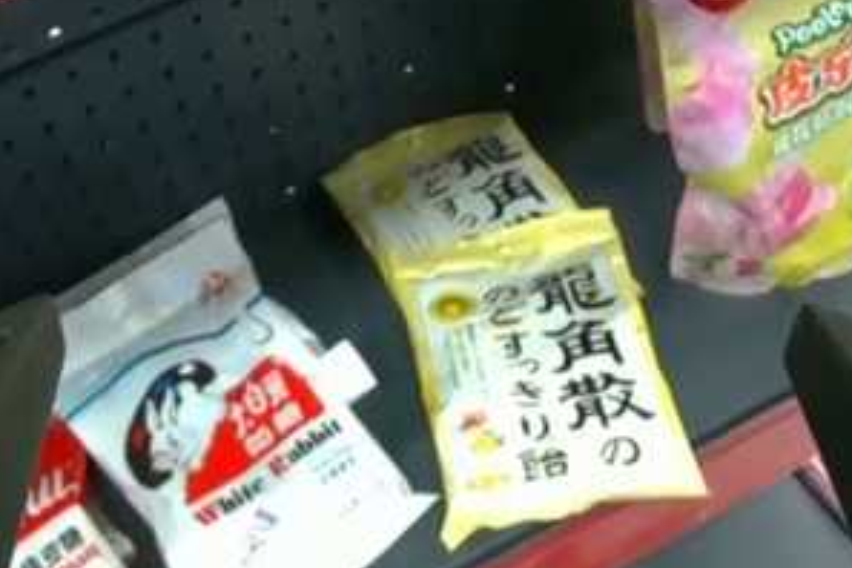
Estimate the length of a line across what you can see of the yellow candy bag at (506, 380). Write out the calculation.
True size ≈ 12.4 cm
Edges: (424, 398), (652, 350)
Size in pixels = √((652 - 424)² + (398 - 350)²) = 233 px
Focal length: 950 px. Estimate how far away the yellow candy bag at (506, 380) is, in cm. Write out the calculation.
Depth = focal length · true size / size in pixels = 950 · 12.4 / 233 = 50.6 cm
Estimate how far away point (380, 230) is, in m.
0.59
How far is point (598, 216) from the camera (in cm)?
56.9
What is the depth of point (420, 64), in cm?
60.5
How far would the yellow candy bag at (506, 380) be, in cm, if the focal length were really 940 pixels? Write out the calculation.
Depth = focal length · true size / size in pixels = 940 · 12.4 / 233 = 50.0 cm
